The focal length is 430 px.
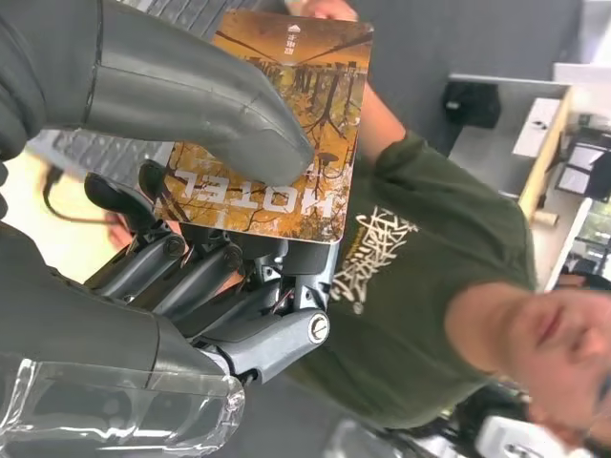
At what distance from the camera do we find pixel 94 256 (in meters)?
0.51

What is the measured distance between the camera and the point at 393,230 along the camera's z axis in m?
0.60

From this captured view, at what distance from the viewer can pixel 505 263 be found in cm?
55.7

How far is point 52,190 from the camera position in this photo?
444 mm

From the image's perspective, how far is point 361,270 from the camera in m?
0.60

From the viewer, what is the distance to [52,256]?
47.6 centimetres

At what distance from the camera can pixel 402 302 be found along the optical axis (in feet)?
1.88

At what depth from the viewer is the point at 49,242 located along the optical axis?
18.36 inches

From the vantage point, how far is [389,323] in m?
0.58
